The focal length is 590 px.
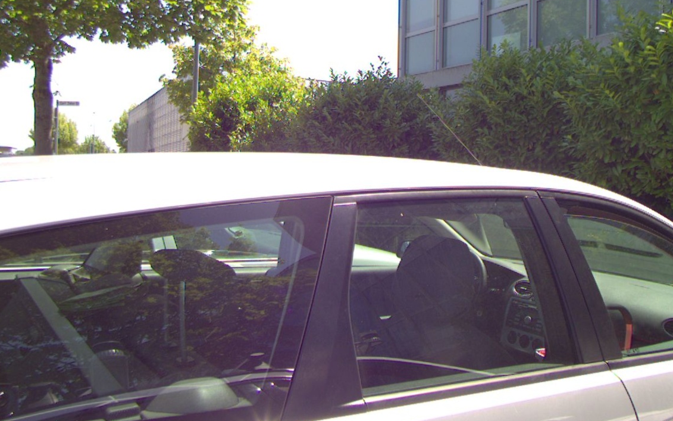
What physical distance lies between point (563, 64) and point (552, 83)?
1.13 ft

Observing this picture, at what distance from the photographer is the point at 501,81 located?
7.73 m

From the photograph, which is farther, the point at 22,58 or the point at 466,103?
the point at 22,58

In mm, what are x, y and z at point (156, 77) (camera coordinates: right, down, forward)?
(-6093, -4328, 19375)

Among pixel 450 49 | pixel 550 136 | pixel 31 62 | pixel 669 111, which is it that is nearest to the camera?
pixel 669 111

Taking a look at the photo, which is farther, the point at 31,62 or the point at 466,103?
the point at 31,62

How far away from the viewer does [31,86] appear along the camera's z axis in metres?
8.70

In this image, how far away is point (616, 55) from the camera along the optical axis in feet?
17.8

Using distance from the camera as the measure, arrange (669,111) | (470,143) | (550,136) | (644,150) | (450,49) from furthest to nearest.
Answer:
(450,49), (470,143), (550,136), (644,150), (669,111)

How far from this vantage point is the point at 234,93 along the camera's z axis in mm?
13002

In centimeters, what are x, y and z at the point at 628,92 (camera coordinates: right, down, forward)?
(262, -102, 530)

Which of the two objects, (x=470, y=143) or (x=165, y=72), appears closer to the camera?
(x=470, y=143)

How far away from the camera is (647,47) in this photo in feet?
17.3

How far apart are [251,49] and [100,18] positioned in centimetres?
1034

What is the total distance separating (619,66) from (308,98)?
17.7ft

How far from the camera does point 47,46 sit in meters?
10.3

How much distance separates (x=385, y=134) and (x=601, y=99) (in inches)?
148

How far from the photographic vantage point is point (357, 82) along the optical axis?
30.2ft

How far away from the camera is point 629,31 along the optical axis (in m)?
5.42

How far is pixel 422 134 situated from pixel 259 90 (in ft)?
17.0

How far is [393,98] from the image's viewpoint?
9.12 meters

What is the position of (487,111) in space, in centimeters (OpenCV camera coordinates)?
(185, -118, 723)

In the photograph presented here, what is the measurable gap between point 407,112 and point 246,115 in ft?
12.2
